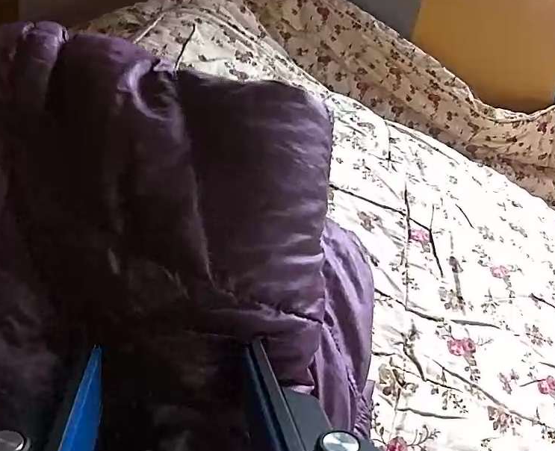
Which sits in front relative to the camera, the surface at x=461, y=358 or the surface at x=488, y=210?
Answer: The surface at x=461, y=358.
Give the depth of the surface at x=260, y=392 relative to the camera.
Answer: 97 millimetres.
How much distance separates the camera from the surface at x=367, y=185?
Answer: 406 millimetres.
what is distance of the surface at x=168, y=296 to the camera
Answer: 124 millimetres.
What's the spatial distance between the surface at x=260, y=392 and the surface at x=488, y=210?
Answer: 430 millimetres.
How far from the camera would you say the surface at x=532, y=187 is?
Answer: 879 millimetres.
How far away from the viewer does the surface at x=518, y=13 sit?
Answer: 825 millimetres.
